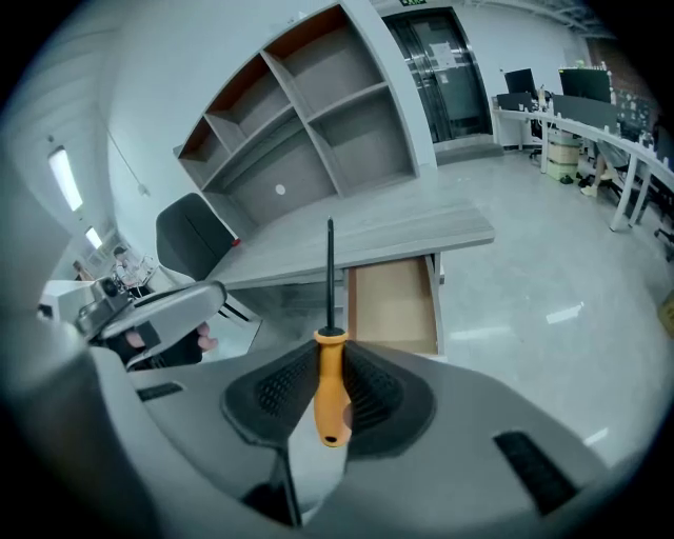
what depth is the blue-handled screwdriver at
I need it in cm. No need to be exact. Not in view.
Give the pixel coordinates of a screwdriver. (331, 357)
